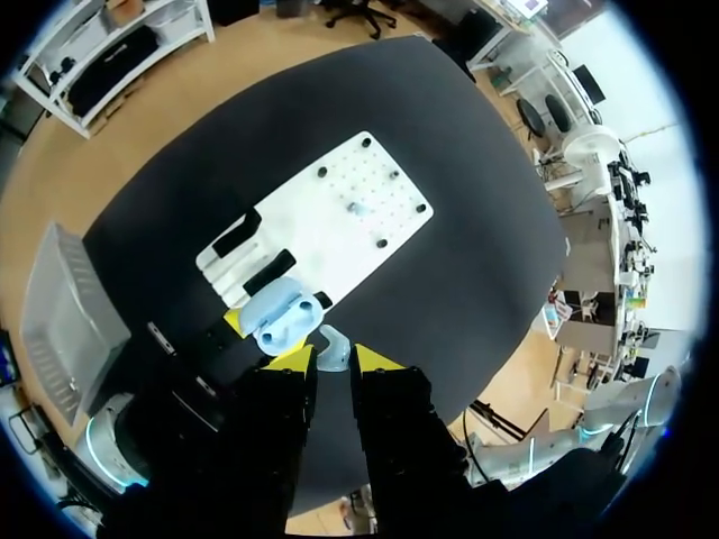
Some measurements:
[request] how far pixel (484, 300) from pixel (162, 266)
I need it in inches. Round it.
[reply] 19
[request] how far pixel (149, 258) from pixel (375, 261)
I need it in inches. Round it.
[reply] 12
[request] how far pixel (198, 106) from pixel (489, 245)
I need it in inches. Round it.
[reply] 24
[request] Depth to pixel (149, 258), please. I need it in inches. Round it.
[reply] 10
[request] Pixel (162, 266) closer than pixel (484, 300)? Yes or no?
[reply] Yes
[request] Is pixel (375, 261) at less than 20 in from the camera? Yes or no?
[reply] Yes
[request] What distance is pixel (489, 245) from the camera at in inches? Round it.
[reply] 14
